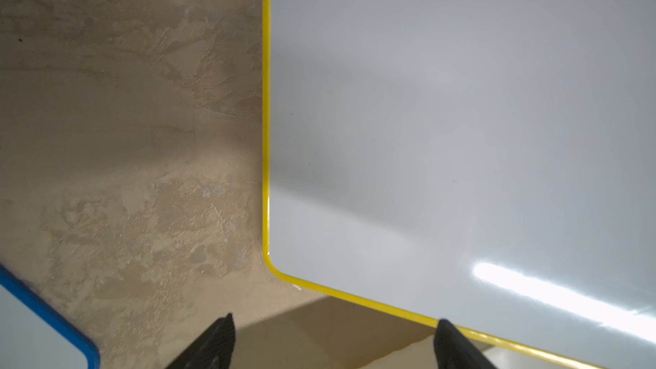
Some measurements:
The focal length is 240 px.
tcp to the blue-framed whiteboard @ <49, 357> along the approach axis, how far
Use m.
Approximately 0.041 m
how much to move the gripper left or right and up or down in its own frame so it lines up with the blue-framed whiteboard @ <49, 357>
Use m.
Left 0.201 m, down 0.084 m
